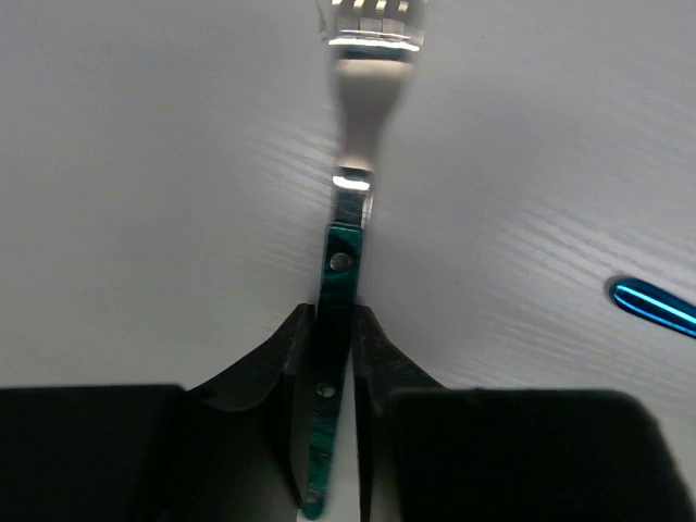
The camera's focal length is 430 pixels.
Prompt: Guess how far the spot at pixel (477, 337) is from the lens. Reply in plain English.
Response: 142 millimeters, roughly.

Prompt: How far from the spot at pixel (562, 177) is the spot at pixel (198, 337)? Reply in plain English.
Response: Looks like 134 millimeters.

Prompt: From the viewpoint of this shot, is the spot at pixel (182, 208) under 300 millimeters away? Write 1 for yes and 0 for no.
Response: 1

Prompt: How far does the camera sit from the spot at pixel (511, 372)? Reply in plain English.
Response: 143 millimeters or so.

Prompt: How much distance separates the camera from the spot at pixel (562, 177)? Reply in plain English.
Response: 129 millimeters, roughly.

Prompt: Give me the range from the camera to the spot at pixel (112, 40). Reply in plain English.
Response: 137 millimeters.

Prompt: Is the spot at pixel (198, 337) less than 100 millimeters away from where the picture was taken? Write 1 for yes and 0 for no.
Response: 0

Prompt: How far is the spot at pixel (385, 339) from me, looking through this camera? Reply in plain English.
Response: Estimated at 107 millimeters.

